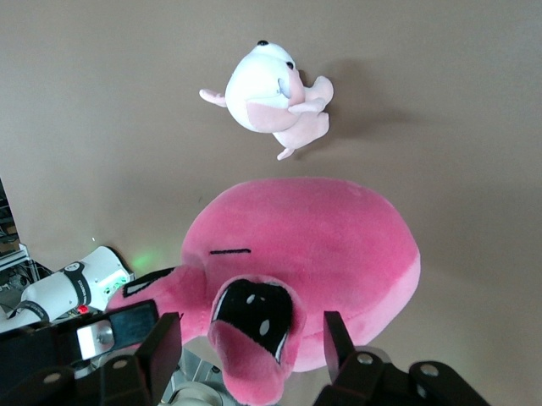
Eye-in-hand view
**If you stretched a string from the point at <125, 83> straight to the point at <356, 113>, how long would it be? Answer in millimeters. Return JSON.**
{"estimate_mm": 545}

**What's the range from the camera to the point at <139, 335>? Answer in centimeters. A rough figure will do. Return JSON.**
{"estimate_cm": 19}

